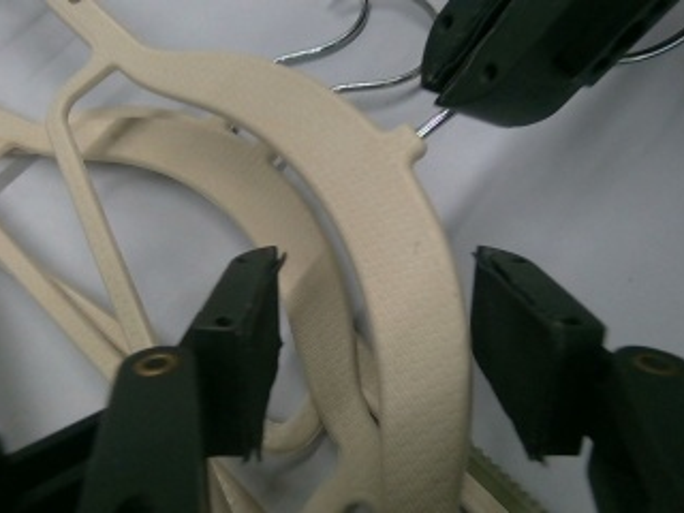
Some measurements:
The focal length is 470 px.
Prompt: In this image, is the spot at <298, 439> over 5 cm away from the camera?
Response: Yes

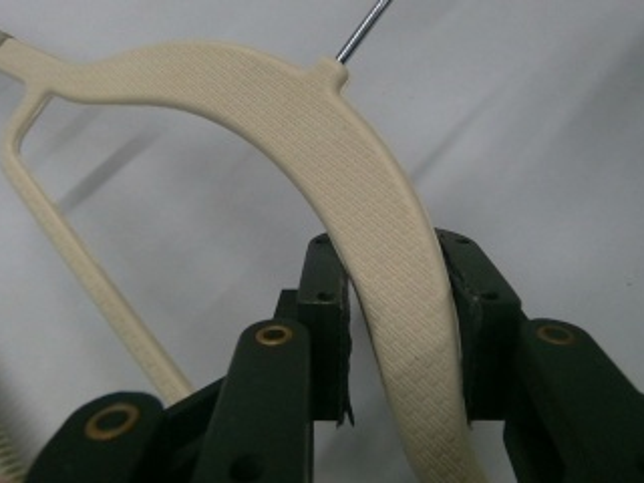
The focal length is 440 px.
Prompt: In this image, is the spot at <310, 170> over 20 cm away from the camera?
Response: No

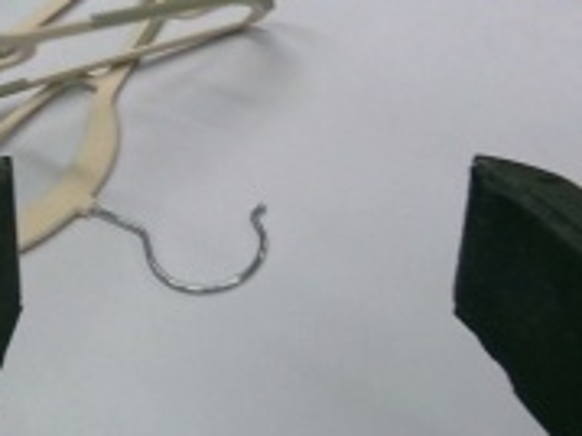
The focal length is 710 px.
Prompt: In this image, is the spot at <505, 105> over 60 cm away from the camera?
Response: No

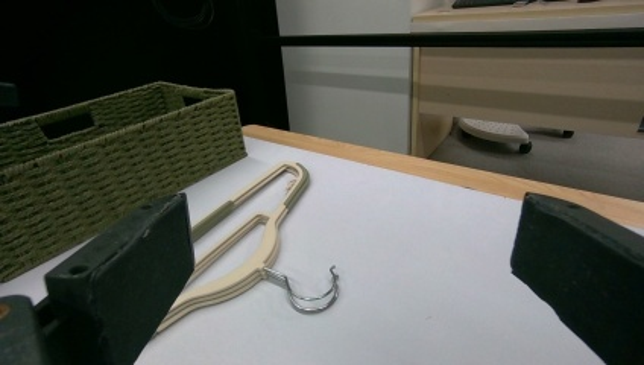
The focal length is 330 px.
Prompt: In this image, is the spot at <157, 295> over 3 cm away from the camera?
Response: Yes

